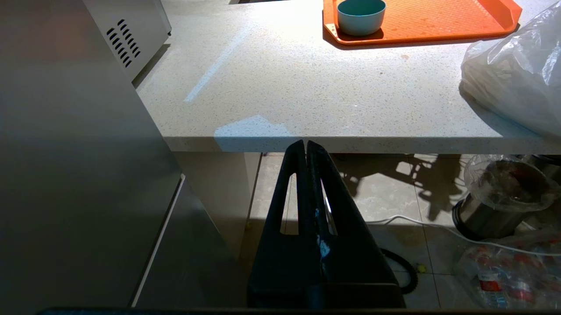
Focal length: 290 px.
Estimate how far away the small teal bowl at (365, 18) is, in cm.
63.8
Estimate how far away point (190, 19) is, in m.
0.84
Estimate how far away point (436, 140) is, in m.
0.44
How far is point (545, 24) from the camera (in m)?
0.39
